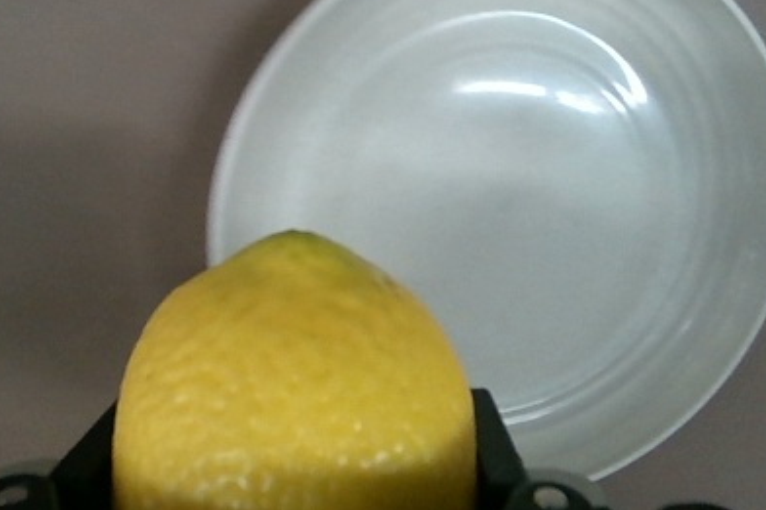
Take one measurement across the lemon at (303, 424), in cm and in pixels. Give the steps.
Physical size ~ 5.5 cm
Opposite edges: (116, 424), (473, 424)
Apparent size = 473 - 116 = 357 px
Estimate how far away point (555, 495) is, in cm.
11.3
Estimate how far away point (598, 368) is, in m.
0.28
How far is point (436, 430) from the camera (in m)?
0.11
